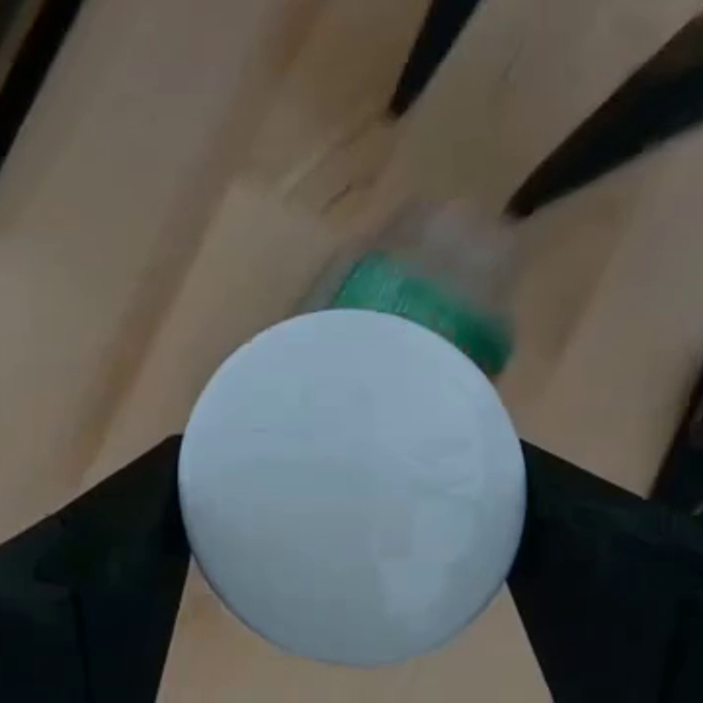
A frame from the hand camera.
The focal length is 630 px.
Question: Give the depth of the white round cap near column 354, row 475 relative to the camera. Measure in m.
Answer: 0.09 metres from the camera.

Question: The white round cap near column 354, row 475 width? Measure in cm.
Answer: 5 centimetres wide.

